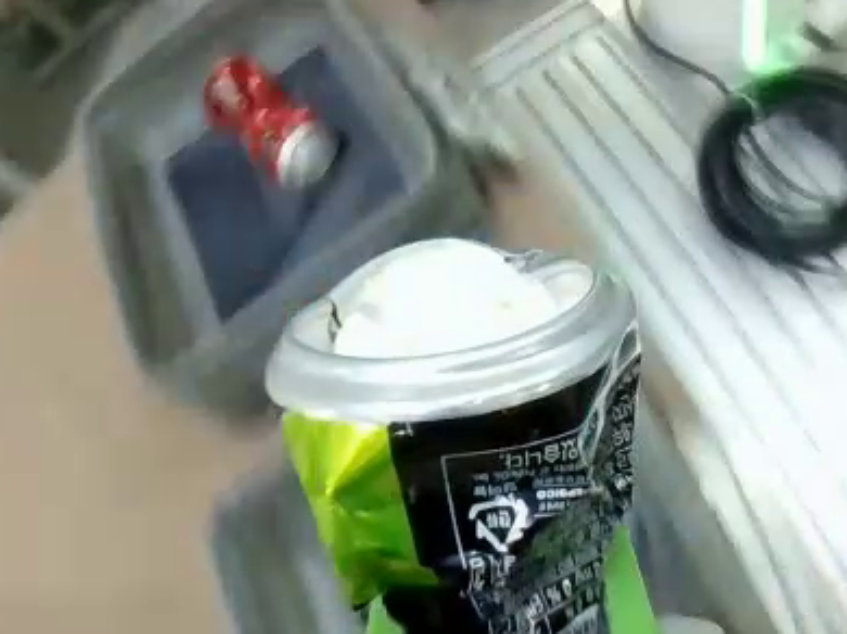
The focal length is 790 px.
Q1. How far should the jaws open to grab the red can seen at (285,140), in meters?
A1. 0.047 m.

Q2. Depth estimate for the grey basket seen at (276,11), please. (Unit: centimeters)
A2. 56.4 cm.

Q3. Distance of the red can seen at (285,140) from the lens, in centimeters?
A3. 50.7 cm.

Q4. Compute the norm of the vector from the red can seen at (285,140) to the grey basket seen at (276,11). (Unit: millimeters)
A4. 145 mm.

